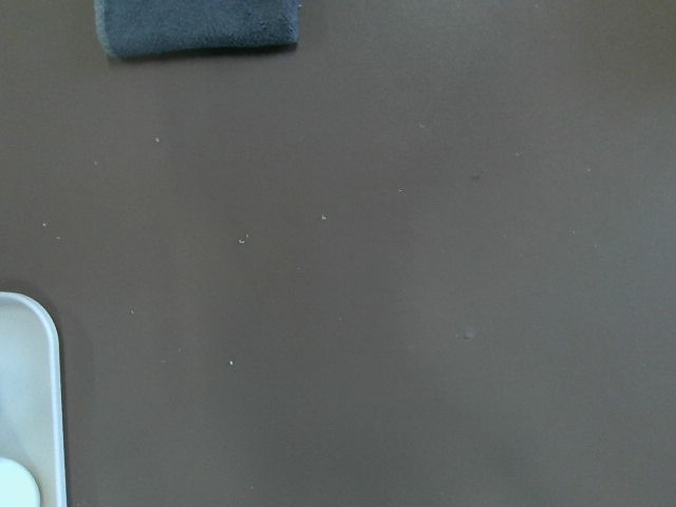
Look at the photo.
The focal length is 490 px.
| lens-to-surface at 338,198 distance | 29.6 centimetres |
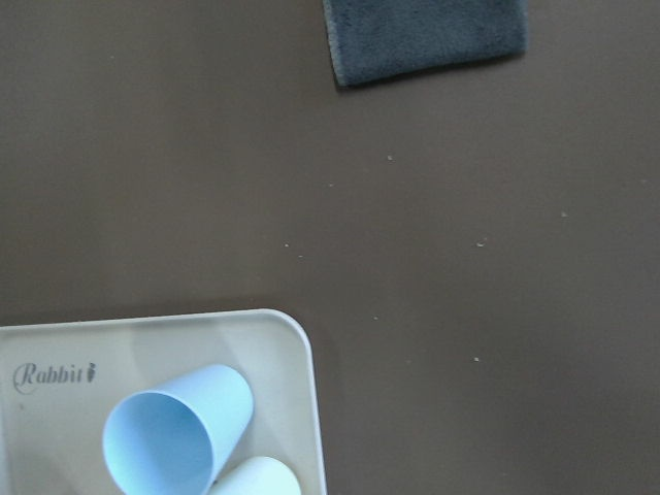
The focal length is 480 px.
| lens-to-surface at 79,209 distance | 38.8 centimetres |
